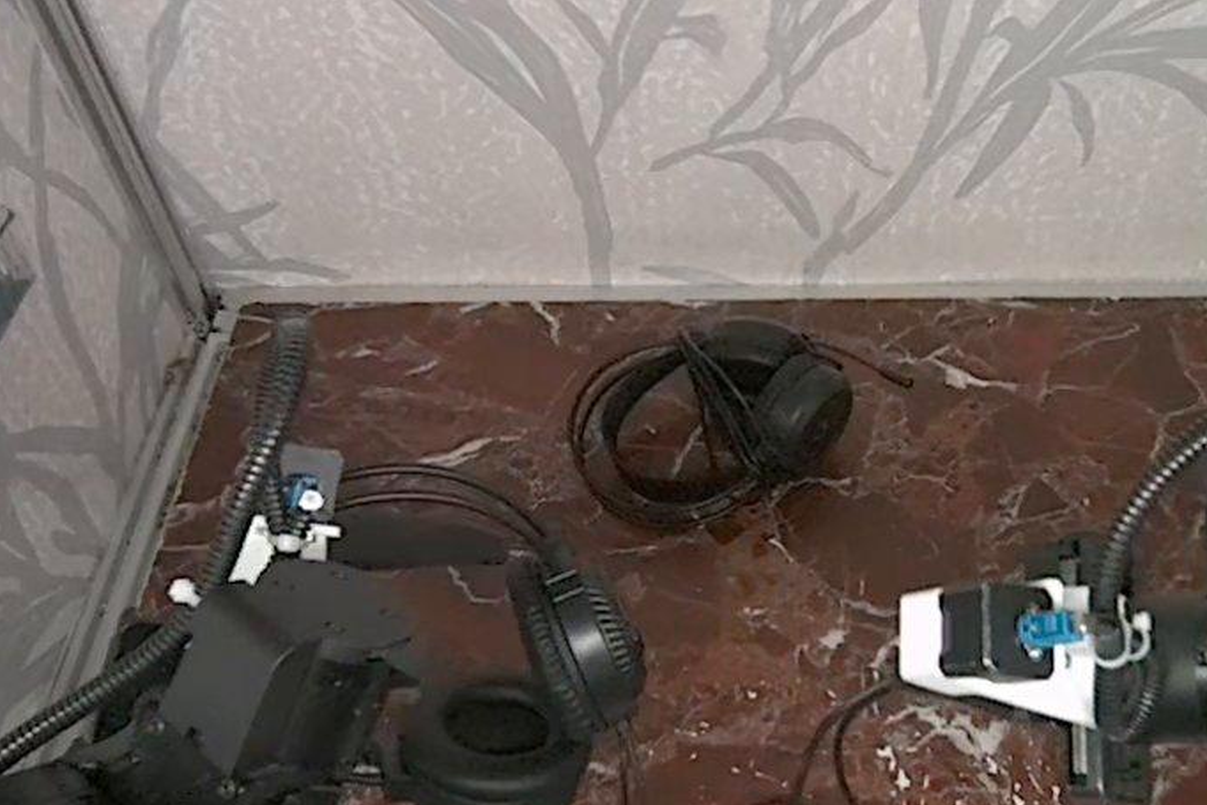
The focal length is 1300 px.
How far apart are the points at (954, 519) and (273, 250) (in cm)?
68.6
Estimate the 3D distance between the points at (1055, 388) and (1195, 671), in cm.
72.2
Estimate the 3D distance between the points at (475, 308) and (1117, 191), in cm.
60.9
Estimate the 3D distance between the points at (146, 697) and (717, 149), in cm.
74.7
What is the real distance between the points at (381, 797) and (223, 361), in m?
0.656
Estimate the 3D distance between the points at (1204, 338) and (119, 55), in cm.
97.3
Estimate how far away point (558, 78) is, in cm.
110.1
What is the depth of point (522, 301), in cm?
123.9
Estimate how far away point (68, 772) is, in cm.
42.9
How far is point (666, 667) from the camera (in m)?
0.993
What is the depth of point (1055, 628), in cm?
41.6
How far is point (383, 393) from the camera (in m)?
1.155
